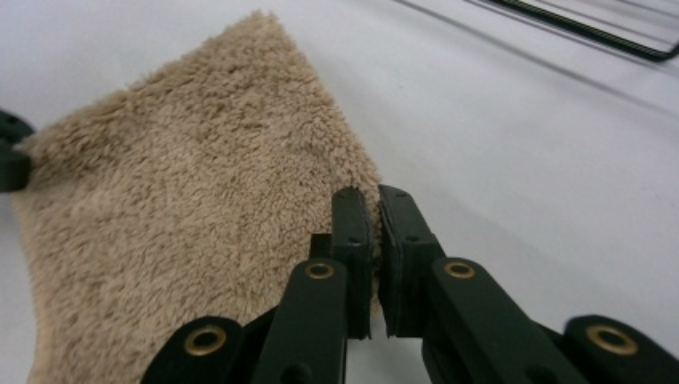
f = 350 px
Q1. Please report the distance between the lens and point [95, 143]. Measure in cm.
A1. That's 12.8 cm.

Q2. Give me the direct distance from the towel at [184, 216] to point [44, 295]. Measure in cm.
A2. Just about 4.3 cm.

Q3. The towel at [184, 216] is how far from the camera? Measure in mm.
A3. About 111 mm from the camera.

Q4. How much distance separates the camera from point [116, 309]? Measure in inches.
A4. 3.8 in, roughly.

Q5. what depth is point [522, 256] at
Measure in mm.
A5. I'd estimate 120 mm.

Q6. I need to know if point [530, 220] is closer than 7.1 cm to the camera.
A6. No

